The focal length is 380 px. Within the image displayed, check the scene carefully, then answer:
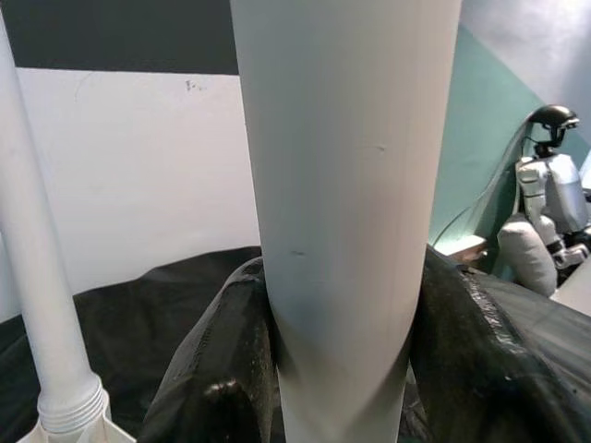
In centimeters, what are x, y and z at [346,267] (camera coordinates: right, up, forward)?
(0.8, -0.7, 6.3)

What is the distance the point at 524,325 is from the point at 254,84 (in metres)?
0.660

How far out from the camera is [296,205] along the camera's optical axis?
6.2 cm

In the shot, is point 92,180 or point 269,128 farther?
point 92,180

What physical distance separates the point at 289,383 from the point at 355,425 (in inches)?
0.68

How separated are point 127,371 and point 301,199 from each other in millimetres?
442

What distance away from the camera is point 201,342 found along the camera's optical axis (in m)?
0.062

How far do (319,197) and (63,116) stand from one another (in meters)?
0.541

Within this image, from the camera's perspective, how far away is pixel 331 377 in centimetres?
7.4

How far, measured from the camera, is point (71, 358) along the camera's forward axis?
0.304 metres

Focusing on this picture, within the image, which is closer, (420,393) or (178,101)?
(420,393)

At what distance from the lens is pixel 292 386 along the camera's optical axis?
0.079 metres

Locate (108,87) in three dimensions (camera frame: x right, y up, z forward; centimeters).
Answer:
(-25.9, 18.6, 50.2)

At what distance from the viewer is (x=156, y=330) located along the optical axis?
48.1 cm

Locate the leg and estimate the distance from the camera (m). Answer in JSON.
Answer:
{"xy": [342, 231], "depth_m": 0.061}

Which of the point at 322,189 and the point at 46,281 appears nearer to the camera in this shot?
the point at 322,189

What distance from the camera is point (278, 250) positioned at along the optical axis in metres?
0.068

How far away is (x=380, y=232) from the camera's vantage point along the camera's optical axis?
6.1 centimetres
